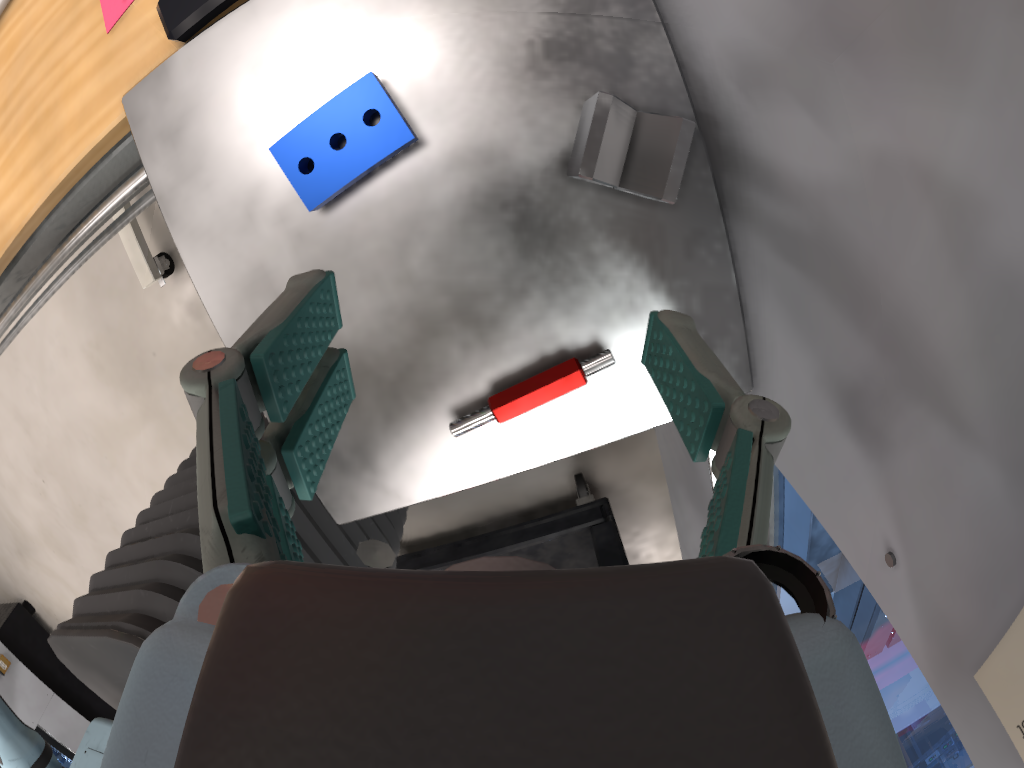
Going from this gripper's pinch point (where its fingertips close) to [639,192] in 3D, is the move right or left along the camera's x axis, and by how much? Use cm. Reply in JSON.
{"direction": "right", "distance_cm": 6.9}

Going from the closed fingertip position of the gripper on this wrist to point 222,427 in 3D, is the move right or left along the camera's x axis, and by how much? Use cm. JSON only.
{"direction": "left", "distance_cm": 4.4}

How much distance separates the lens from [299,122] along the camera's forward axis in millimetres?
221

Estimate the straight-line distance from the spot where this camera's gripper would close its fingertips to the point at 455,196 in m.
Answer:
0.15

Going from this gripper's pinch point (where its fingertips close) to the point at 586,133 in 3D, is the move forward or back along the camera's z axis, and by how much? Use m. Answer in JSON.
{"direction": "forward", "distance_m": 0.070}

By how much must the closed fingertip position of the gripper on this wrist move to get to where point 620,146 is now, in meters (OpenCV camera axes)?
(0.059, -0.109, 0.079)

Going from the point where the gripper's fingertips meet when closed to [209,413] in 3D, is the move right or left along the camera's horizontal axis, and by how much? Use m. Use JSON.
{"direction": "left", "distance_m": 0.048}

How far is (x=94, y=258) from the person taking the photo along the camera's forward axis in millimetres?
1137

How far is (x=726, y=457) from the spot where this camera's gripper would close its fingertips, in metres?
0.07

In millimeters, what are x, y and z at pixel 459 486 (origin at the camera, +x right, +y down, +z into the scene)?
(-37, 72, 328)

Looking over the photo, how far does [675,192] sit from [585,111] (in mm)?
63

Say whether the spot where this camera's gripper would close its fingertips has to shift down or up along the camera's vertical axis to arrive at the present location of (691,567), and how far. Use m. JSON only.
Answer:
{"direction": "down", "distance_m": 0.019}

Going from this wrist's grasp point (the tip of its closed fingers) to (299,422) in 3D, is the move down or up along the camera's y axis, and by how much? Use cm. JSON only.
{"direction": "down", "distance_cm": 1.8}

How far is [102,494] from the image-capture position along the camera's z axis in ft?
5.14

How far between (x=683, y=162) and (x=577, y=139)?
57mm

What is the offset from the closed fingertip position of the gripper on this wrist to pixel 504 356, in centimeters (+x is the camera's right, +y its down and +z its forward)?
(0.0, -0.8, 15.5)

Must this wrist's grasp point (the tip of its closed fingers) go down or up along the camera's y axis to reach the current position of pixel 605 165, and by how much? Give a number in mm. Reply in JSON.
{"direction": "up", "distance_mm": 97}

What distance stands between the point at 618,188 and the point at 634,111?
0.04m

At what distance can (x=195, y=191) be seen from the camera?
0.23 meters

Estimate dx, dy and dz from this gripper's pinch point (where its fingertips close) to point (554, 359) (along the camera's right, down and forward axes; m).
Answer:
(0.031, -0.006, 0.156)
